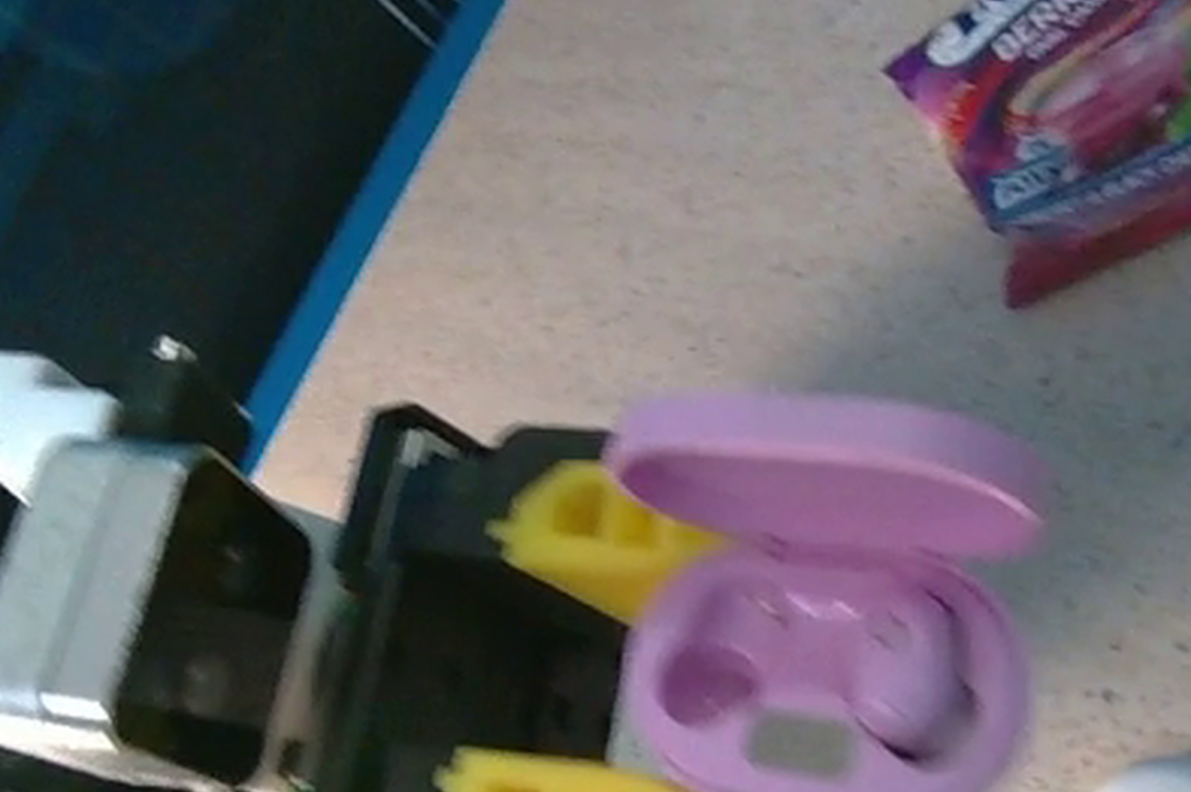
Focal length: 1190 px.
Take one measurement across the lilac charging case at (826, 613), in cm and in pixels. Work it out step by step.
Physical size ≈ 5.3 cm
Endpoints: (657, 600), (1013, 629)
Size in pixels = √((1013 - 657)² + (629 - 600)²) = 357 px
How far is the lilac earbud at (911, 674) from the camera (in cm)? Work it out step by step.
Physical size ≈ 2.2 cm
Endpoints: (911, 594), (911, 757)
Size in pixels = 757 - 594 = 163 px
Distance from the camera = focal length × physical size / size in pixels = 1190 × 2.2 / 163 = 16.1 cm
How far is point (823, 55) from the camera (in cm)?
55.4
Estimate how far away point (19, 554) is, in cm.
15.7
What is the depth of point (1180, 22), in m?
0.39
